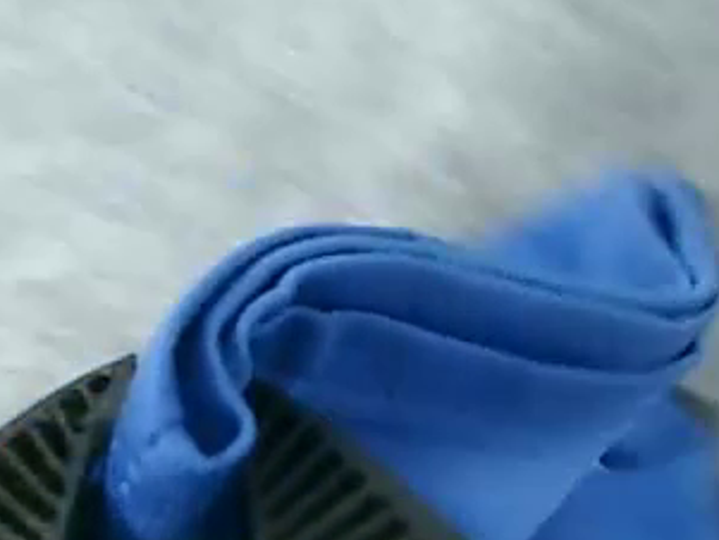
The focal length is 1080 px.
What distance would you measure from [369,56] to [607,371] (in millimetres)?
95

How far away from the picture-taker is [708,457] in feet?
0.638

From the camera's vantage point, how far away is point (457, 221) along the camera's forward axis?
218 millimetres

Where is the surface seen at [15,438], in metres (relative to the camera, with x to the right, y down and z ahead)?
(-0.036, 0.018, 0.112)

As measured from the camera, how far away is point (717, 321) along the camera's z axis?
201 millimetres

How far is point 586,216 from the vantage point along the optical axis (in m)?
0.197

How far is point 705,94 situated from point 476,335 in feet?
0.279

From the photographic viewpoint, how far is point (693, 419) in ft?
0.645

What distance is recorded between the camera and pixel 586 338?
15.7 centimetres

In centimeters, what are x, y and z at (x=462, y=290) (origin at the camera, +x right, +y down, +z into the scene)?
(1.3, 0.3, 14.5)

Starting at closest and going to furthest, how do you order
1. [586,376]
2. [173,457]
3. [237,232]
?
[173,457], [586,376], [237,232]

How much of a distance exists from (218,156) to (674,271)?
0.100 m

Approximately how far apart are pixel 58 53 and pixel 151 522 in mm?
167

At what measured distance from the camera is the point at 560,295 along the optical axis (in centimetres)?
15.4

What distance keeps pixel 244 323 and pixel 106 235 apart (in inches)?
4.91

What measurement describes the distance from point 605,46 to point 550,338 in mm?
81

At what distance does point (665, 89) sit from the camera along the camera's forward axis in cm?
20.9

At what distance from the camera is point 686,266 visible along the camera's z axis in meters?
0.182

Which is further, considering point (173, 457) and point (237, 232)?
point (237, 232)

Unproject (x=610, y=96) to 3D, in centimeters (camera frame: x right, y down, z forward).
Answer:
(4.7, -3.3, 21.2)

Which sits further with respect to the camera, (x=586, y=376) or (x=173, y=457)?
(x=586, y=376)

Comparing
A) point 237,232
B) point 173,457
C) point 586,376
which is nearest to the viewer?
point 173,457
